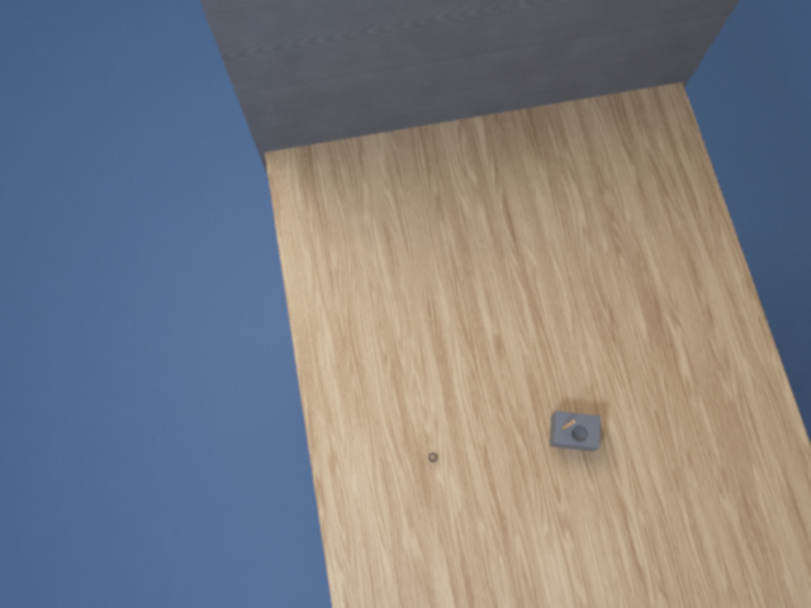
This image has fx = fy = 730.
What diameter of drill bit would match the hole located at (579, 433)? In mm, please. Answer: 24
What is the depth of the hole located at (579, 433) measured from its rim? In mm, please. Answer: 12
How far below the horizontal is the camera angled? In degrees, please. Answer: 72
